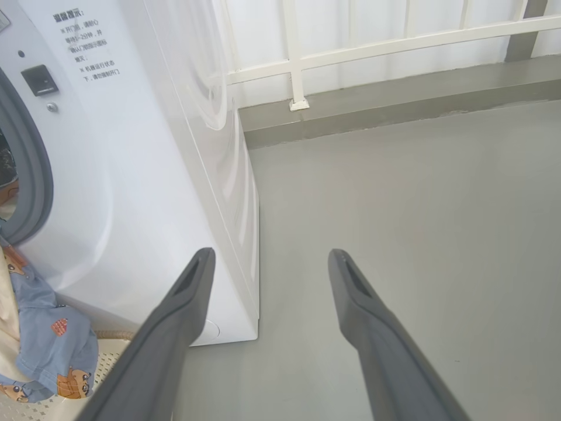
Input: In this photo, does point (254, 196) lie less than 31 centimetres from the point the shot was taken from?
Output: No.
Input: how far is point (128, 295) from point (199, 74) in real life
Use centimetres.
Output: Straight line: 30.9 centimetres.
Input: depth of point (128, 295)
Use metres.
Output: It's about 0.377 metres away.
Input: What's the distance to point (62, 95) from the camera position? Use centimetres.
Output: Close to 23.8 centimetres.
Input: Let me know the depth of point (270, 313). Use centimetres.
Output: I'd estimate 53.8 centimetres.
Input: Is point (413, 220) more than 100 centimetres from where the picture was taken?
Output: No.
